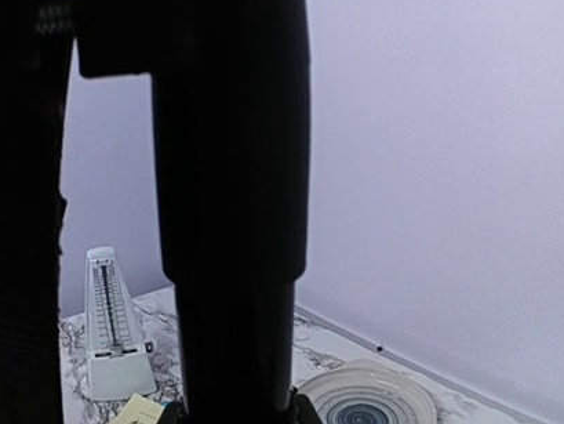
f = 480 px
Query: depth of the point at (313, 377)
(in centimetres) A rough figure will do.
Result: 66
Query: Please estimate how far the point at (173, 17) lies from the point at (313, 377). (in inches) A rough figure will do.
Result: 26
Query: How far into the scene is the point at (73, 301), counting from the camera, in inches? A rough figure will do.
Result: 33
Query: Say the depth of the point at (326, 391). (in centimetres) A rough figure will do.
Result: 61
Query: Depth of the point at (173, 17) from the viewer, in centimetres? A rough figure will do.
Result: 6
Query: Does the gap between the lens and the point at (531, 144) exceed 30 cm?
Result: Yes.
